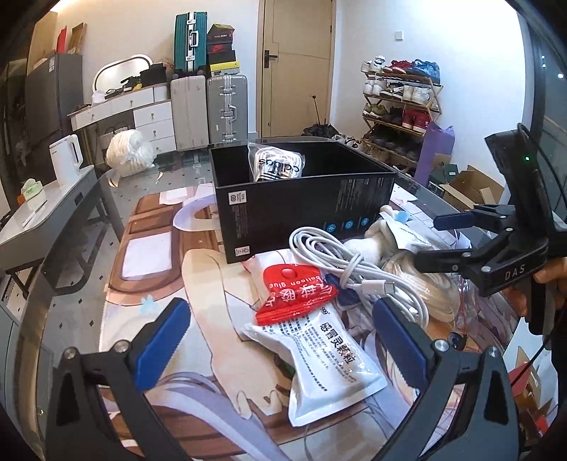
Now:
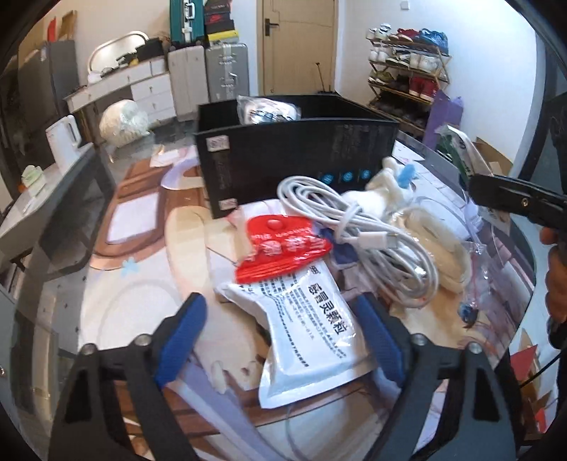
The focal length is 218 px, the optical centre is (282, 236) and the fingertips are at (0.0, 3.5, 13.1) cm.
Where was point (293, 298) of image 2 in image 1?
[308, 336]
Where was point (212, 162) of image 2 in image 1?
[231, 214]
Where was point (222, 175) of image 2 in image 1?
[239, 225]
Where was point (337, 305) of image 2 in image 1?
[345, 340]
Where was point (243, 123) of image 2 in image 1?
[254, 172]
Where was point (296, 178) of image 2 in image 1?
[305, 229]
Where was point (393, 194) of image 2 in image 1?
[389, 240]
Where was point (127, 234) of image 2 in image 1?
[142, 272]
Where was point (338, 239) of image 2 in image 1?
[344, 285]
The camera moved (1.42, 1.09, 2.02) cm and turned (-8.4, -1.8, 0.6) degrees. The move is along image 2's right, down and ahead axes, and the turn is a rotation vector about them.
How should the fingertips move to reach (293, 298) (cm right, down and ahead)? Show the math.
Same point in image 1: (308, 336)
Lens distortion: too large to triangulate
Estimated depth ≈ 11.9 cm
Right of the camera = (x - centre x) * depth / focal length = (293 - 282) * 11.9 / 218 = 0.6 cm
Down from the camera = (y - centre y) * depth / focal length = (298 - 236) * 11.9 / 218 = 3.4 cm
Offset = (right, down, depth) - fingertips = (0.6, 3.4, 11.9) - (0.0, 3.5, 13.1) = (0.6, -0.1, -1.2) cm
Would the fingertips close on that exact spot? yes
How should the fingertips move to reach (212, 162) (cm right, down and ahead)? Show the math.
Same point in image 1: (231, 214)
Lens distortion: too large to triangulate
Estimated depth ≈ 13.9 cm
Right of the camera ≈ -4.8 cm
Down from the camera ≈ -5.0 cm
Offset = (right, down, depth) - fingertips = (-4.8, -5.0, 13.9) - (0.0, 3.5, 13.1) = (-4.8, -8.5, 0.8) cm
Would the fingertips close on that exact spot? no
